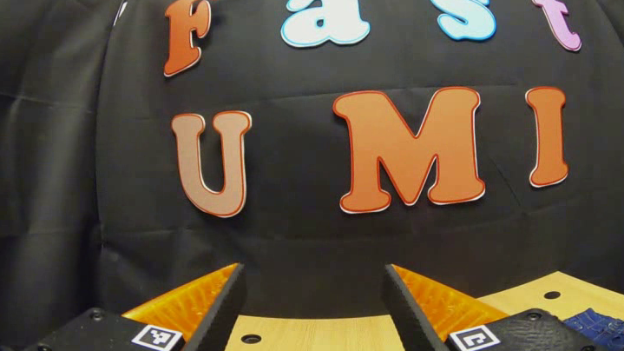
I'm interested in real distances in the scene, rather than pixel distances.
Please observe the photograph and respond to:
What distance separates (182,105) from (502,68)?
0.970m

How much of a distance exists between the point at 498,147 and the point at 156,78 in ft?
3.572

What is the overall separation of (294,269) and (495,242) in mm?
583

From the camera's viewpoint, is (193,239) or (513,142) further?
(193,239)

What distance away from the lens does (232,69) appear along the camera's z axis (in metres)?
0.730

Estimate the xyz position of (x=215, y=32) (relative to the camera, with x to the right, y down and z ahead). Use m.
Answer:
(-0.317, -0.515, 0.747)

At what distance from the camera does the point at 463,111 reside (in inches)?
24.76

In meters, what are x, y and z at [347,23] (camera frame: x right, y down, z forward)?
(0.099, -0.477, 0.658)

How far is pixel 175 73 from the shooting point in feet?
2.534

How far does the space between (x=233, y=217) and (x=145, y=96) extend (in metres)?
0.557

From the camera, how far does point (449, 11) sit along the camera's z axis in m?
0.620

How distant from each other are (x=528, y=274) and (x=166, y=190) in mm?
1228

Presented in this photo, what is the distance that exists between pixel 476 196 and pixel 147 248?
100.9 cm

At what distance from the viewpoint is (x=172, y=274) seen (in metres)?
0.801

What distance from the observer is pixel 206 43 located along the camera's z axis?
75.6 cm

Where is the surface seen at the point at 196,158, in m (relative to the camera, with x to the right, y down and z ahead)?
(-0.327, -0.049, 0.737)

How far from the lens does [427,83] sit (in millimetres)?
639

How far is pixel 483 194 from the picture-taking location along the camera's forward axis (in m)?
0.647

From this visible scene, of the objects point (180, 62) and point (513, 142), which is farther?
point (180, 62)

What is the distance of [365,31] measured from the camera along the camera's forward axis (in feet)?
2.152

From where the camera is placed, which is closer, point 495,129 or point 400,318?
point 400,318
